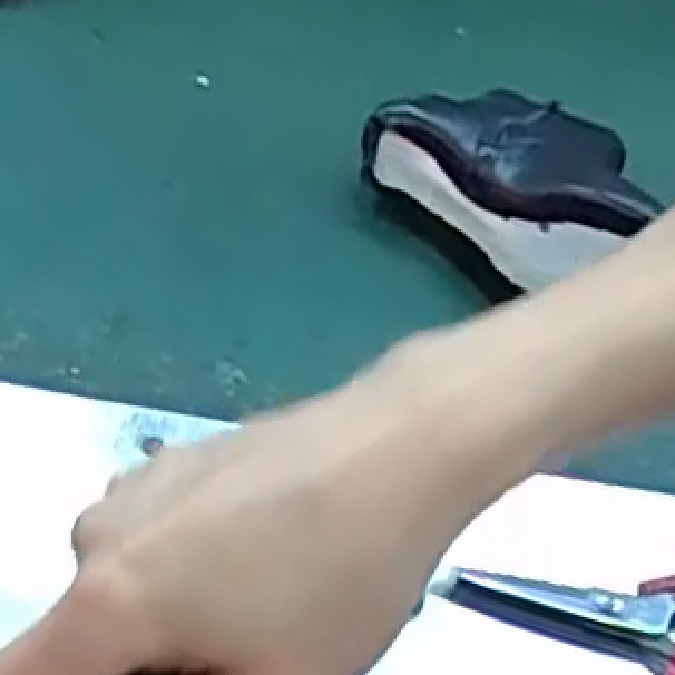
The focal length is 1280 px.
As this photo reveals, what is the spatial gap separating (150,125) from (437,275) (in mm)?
237

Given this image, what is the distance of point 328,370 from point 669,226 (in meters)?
0.421

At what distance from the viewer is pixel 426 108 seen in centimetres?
81.0

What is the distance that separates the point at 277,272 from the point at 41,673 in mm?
523

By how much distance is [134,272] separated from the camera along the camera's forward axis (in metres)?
0.776

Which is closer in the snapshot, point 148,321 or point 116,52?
point 148,321

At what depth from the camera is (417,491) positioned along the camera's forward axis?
0.282 m

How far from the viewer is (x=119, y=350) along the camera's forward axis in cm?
71.0

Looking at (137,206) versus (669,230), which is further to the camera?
(137,206)

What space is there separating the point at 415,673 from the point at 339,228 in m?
0.375

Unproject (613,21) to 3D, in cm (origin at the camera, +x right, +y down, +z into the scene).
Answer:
(23.9, -27.5, 119.6)

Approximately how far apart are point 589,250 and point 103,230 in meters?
0.295

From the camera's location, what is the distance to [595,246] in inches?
28.01

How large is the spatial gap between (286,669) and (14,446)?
36.3cm

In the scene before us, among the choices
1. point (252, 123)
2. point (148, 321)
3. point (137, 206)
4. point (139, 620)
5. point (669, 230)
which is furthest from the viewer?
point (252, 123)

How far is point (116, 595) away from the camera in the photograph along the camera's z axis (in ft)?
0.908

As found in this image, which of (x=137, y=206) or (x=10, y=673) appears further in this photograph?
(x=137, y=206)

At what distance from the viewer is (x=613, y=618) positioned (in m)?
0.546

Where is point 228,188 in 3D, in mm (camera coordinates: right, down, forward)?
(-73, -98, 855)

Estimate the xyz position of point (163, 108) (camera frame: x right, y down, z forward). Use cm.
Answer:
(-12.3, -16.0, 91.0)

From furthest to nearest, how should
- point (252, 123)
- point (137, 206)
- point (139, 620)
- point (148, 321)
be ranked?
point (252, 123) → point (137, 206) → point (148, 321) → point (139, 620)

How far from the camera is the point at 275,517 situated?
27.6 centimetres

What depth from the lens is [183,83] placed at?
37.11 inches
